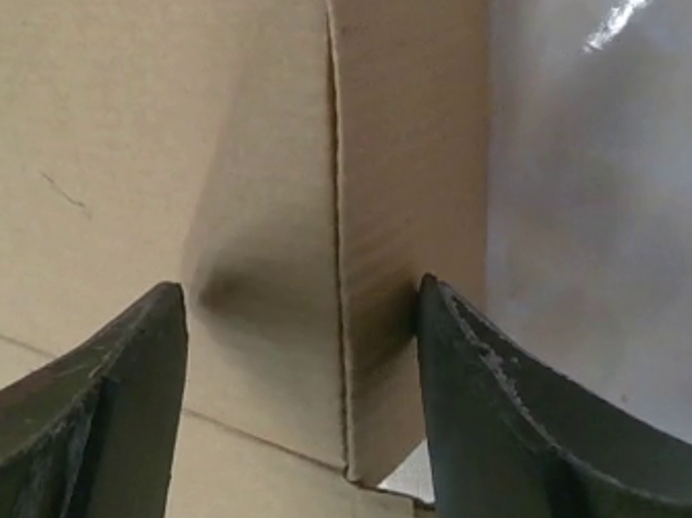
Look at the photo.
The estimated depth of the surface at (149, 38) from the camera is 138 millimeters.
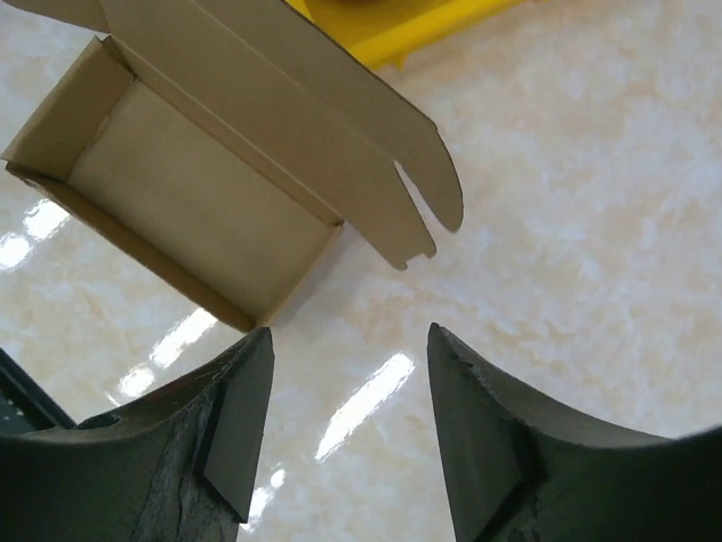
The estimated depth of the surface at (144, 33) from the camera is 233 millimeters.
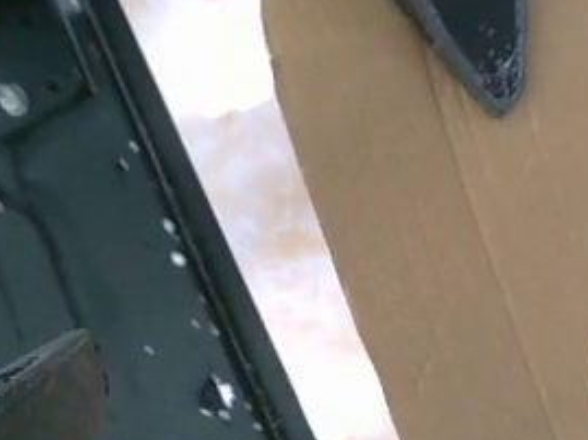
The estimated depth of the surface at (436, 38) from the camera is 238 millimeters.
